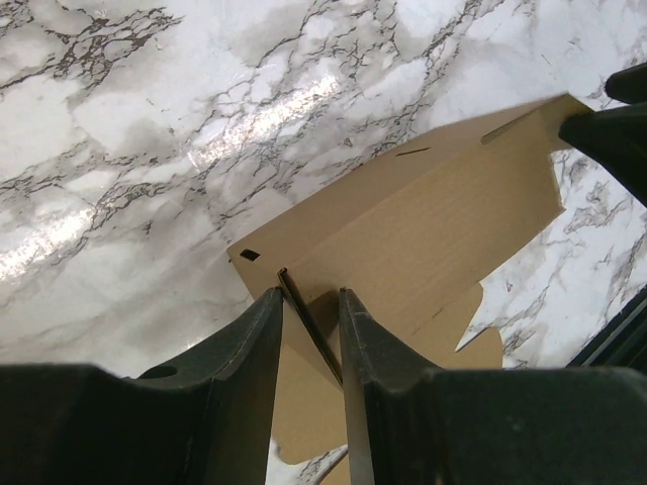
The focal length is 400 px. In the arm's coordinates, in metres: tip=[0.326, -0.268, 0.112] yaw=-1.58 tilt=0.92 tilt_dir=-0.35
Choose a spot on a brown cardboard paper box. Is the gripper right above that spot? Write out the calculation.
Brown cardboard paper box: pixel (409, 229)
Going straight down, the gripper lands at: (309, 297)
Offset right in the picture ≈ 0.042 m
Offset up in the picture ≈ 0.025 m
Picture right, in the arm's axes = (cos(yaw), sin(yaw)) = (cos(-1.58), sin(-1.58)) = (-0.009, -1.000)
Picture up, in the arm's axes = (-sin(yaw), cos(yaw)) = (1.000, -0.009)
Move = offset right · picture right + offset up · picture up = 0.042 · (-0.009, -1.000) + 0.025 · (1.000, -0.009) = (0.025, -0.042) m
Target = tip + move = (0.326, -0.268) + (0.025, -0.042) = (0.351, -0.310) m
Length of the move = √(0.025² + (-0.042)²) = 0.049 m
Lined up (within 0.02 m)? 0.049 ≥ 0.02, so no
